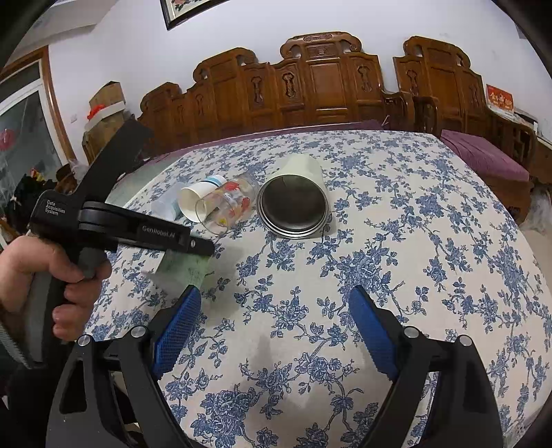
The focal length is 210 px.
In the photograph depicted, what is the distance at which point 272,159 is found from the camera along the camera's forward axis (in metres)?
0.53

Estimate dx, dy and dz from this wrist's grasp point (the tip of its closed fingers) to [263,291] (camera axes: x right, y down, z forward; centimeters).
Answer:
(-1.4, 2.9, 10.0)

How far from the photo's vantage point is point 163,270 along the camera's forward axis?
0.618ft

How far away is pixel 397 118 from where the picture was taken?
72.7cm

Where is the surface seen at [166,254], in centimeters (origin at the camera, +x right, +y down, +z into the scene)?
(-11.5, 2.3, 20.4)

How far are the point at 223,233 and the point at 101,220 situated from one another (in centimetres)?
22.9

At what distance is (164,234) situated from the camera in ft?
0.45

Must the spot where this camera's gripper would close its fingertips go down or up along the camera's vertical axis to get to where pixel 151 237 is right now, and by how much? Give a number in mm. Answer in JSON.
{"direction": "up", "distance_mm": 33}

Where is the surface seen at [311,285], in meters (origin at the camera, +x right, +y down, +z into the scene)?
(0.039, 0.057, 0.223)

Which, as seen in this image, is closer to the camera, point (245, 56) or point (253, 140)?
point (253, 140)

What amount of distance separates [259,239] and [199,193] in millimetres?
132

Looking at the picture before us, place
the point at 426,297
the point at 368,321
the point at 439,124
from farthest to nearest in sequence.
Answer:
the point at 439,124 > the point at 426,297 > the point at 368,321

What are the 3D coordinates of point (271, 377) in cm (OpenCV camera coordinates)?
(-0.3, 12.6, 15.4)

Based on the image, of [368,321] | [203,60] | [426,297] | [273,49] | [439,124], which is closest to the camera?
[368,321]

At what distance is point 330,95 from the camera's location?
3.574ft

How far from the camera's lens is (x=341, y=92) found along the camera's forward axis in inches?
41.52

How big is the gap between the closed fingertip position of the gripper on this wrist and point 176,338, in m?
0.07

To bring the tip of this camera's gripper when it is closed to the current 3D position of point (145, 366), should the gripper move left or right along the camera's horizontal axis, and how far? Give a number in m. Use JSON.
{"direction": "left", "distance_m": 0.047}

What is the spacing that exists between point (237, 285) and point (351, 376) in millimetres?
161

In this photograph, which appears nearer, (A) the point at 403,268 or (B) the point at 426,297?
(B) the point at 426,297

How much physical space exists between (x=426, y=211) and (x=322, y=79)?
1.21 m

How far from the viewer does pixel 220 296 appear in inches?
9.23

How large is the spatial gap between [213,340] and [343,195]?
28.9 centimetres

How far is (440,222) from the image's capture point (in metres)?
0.24

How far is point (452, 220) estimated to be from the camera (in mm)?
239

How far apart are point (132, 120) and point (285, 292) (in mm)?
223

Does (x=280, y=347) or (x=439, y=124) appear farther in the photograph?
(x=439, y=124)
